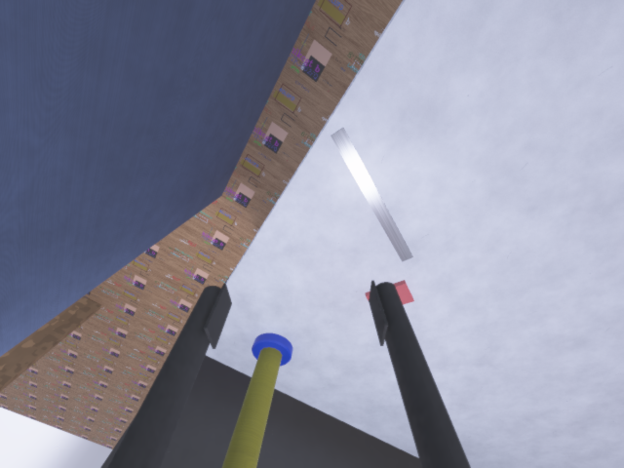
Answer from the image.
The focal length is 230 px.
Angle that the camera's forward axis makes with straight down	29°
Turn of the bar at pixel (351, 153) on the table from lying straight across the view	57°
